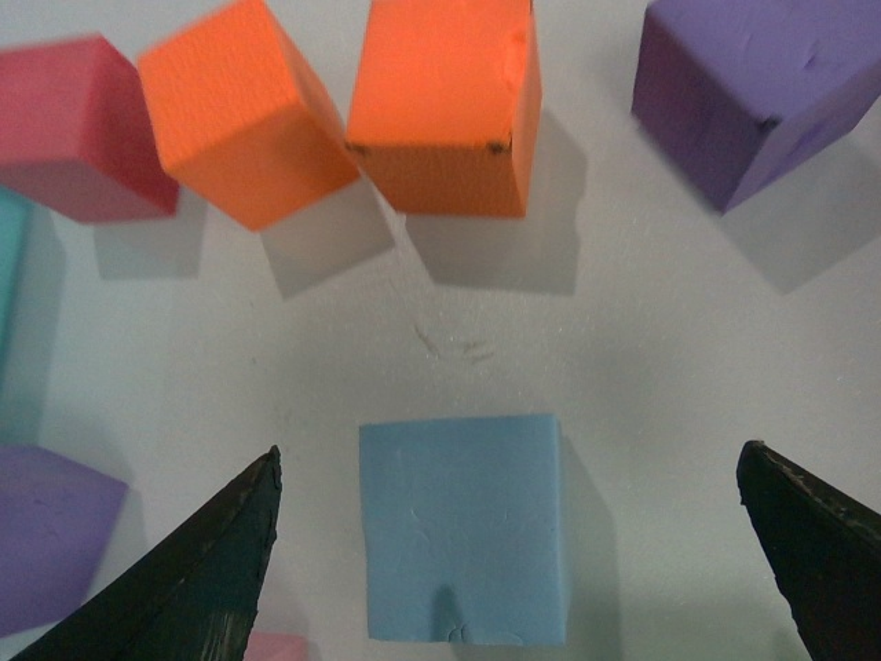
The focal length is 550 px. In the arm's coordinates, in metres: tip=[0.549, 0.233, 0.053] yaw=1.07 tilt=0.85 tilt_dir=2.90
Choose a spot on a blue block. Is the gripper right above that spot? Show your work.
Blue block: at (464, 530)
Spot straight below the gripper: (523, 474)
Error right in the picture ~ -0.016 m
Error up in the picture ~ -0.016 m
Picture right, in the arm's axes = (cos(yaw), sin(yaw)) = (cos(1.07), sin(1.07)) = (0.480, 0.877)
Picture up, in the arm's axes = (-sin(yaw), cos(yaw)) = (-0.877, 0.480)
Move = error right * picture right + error up * picture up = -0.016 * (0.480, 0.877) + (-0.016) * (-0.877, 0.480) = (0.006, -0.022) m
New position = tip + move = (0.549, 0.233) + (0.006, -0.022) = (0.555, 0.211) m
Distance to move = sqrt(0.006**2 + (-0.022)**2) = 0.023 m
Lined up (within 0.02 m)? 0.023 >= 0.02, so no
